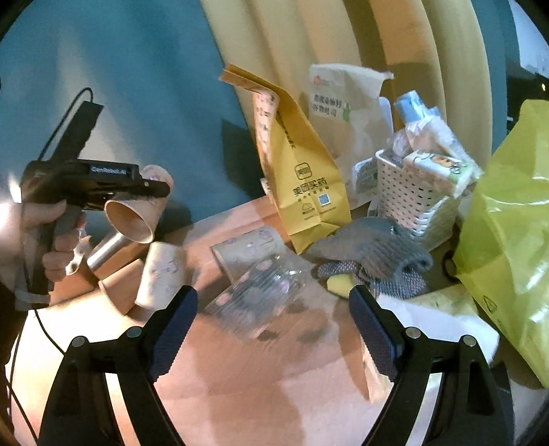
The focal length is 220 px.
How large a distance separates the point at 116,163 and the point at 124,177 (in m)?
0.02

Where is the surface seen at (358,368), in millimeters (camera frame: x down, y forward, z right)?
(143, 173, 83)

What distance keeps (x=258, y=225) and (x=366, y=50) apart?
42.9 cm

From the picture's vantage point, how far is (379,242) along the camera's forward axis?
0.20 m

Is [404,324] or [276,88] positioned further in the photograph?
[276,88]

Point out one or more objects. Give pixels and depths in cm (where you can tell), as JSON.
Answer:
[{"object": "white basket", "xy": [408, 197], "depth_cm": 21.4}, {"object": "yellow paper bag", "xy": [305, 178], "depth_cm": 26.2}, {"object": "grey glove", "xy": [376, 250], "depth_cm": 19.9}, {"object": "green plastic bag", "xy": [515, 236]}, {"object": "wooden table", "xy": [241, 379], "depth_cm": 19.1}]

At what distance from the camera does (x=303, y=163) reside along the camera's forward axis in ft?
0.83

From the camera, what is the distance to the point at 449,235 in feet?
0.79

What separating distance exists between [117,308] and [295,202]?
0.996 feet

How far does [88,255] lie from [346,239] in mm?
517

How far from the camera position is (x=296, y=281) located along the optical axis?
0.23 metres

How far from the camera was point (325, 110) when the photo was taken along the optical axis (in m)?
0.30

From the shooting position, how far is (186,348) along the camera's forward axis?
231 millimetres

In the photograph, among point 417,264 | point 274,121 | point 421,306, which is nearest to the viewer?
point 421,306

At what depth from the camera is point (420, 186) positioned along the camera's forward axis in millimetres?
189

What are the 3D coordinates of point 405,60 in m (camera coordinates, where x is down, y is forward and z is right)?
(-0.302, 0.270, 0.242)

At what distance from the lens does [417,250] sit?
0.546 feet

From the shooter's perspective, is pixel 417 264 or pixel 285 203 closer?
pixel 417 264
